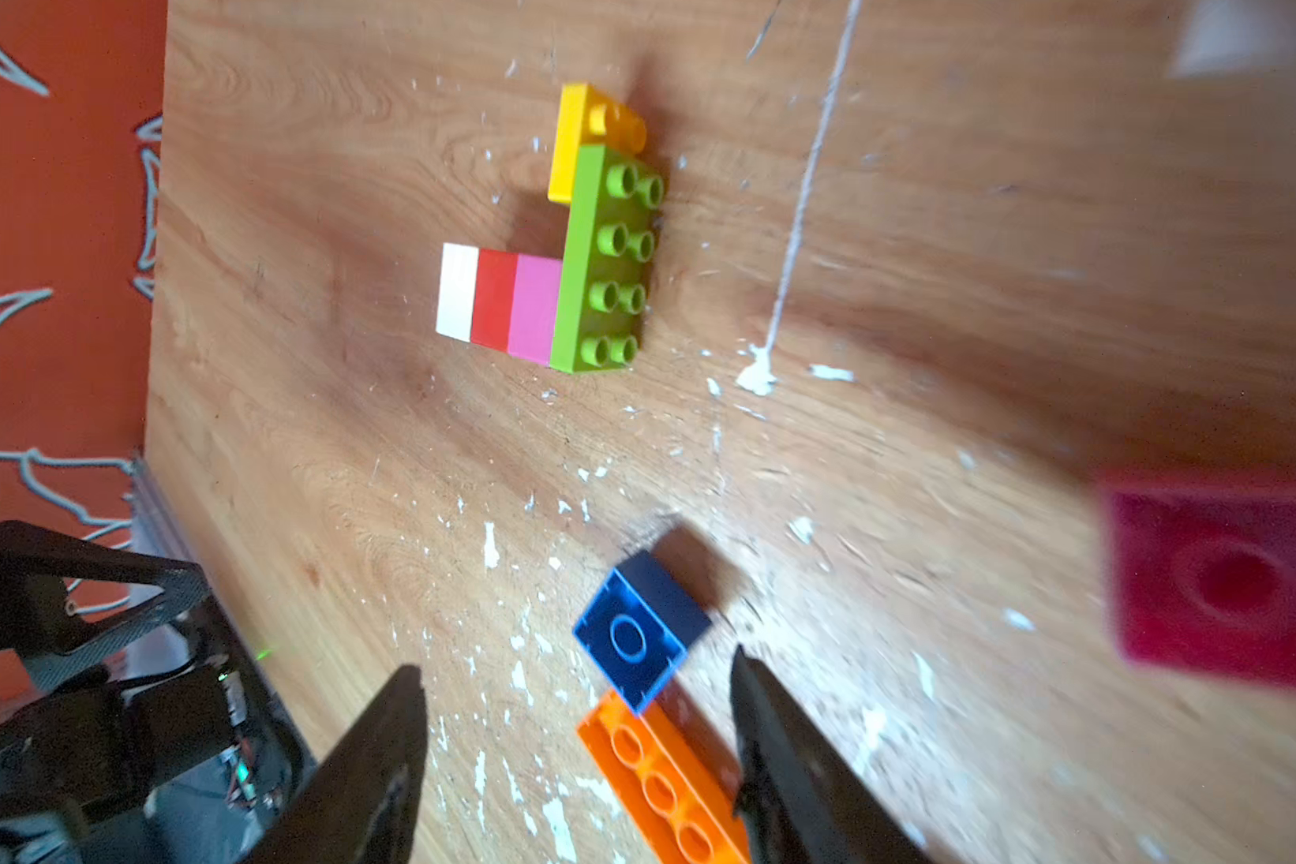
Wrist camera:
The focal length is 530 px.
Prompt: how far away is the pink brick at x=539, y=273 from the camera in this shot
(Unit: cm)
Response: The pink brick at x=539, y=273 appears at a camera distance of 17.3 cm.

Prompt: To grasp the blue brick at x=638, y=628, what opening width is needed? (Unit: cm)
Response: The width across the blue brick at x=638, y=628 works out to 3.7 cm.

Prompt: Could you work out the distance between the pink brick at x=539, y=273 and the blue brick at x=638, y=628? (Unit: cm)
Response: The segment joining the pink brick at x=539, y=273 and the blue brick at x=638, y=628 has a length of 11.1 cm.

